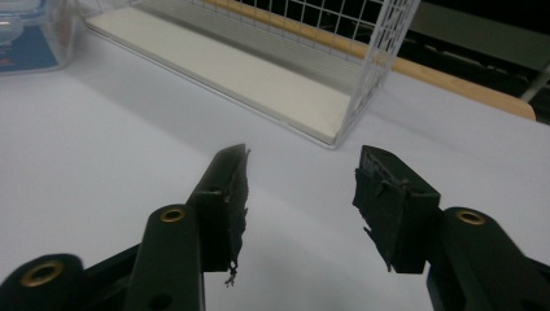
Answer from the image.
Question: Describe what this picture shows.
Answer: A black two-fingered gripper with worn, frayed pads is open above a white surface, with a white wire rack or basket and part of a clear plastic container behind it.

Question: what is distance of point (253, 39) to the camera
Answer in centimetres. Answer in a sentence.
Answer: Point (253, 39) appears at a camera distance of 40.7 cm.

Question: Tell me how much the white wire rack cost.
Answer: I can't tell its price from the photo.

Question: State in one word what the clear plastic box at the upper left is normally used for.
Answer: Storage

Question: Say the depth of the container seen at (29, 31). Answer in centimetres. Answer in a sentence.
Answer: Measured from the camera, the container seen at (29, 31) is 29.6 cm away.

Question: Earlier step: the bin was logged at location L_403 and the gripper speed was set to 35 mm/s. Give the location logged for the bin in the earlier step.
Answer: L_403

